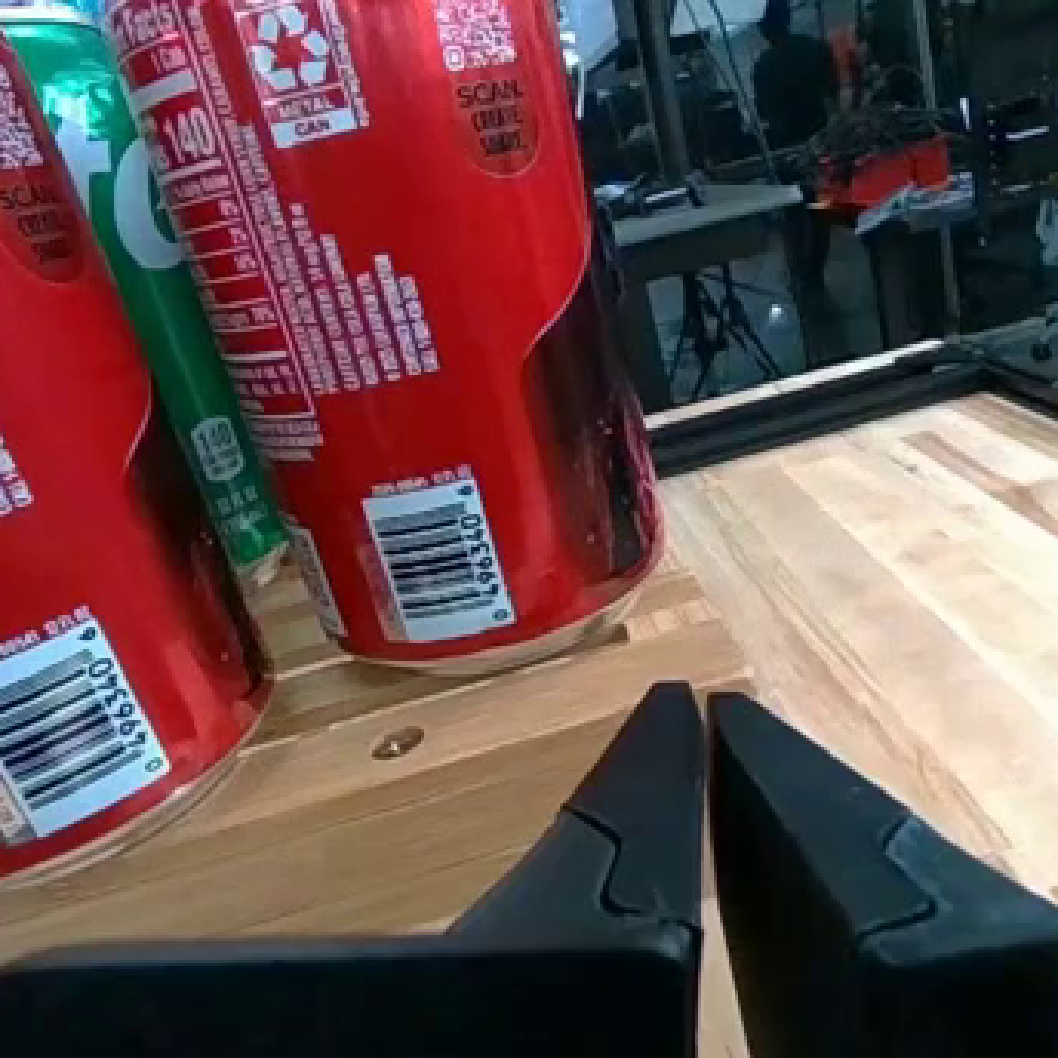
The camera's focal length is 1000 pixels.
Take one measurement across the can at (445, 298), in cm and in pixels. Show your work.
True size ≈ 6.1 cm
Edge pixels: (225, 354), (606, 258)
Size in the image = √((606 − 225)² + (354 − 258)²) = 393 px
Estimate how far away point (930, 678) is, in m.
0.436
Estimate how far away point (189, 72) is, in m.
0.137
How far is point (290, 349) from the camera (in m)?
0.146
